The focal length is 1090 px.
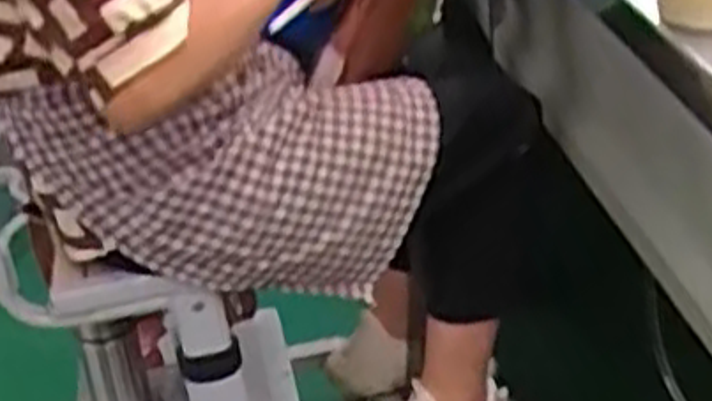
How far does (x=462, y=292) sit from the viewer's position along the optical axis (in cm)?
128.3

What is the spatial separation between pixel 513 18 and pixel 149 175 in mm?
1276

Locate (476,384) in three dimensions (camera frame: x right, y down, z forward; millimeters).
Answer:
(134, 206, 1229)

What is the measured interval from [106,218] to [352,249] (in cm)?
23.9

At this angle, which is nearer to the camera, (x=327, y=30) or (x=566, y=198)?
(x=327, y=30)

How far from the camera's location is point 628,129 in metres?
1.57

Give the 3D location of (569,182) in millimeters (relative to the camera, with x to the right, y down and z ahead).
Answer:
(246, -20, 1258)

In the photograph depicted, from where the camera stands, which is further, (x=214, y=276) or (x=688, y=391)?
(x=688, y=391)

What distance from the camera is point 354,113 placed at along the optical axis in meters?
1.06

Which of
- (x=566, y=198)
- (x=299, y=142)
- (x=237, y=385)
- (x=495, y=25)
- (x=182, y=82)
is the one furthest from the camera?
(x=495, y=25)

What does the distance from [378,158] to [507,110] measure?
198 mm

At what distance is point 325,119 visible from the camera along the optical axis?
104.4 cm

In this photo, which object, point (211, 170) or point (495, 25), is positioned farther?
point (495, 25)

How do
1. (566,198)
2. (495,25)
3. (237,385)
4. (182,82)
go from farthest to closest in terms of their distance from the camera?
1. (495,25)
2. (566,198)
3. (237,385)
4. (182,82)

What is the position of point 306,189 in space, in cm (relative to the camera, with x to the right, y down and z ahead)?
(-4.6, -1.0, 100.3)

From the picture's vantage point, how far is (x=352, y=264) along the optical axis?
107.2 centimetres

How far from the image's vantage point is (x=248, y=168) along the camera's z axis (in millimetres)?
964

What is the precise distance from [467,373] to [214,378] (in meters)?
0.29

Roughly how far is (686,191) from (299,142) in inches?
24.22

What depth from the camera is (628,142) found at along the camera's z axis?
160.5 cm

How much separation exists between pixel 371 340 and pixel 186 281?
39.2 cm

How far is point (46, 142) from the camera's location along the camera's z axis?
98.0 centimetres

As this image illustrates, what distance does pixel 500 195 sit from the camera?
3.979 ft
